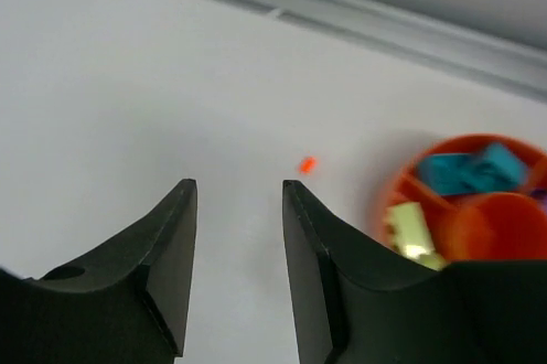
Straight-line range from the fingertips to the central orange cup at pixel (499, 231): 26.2 centimetres.
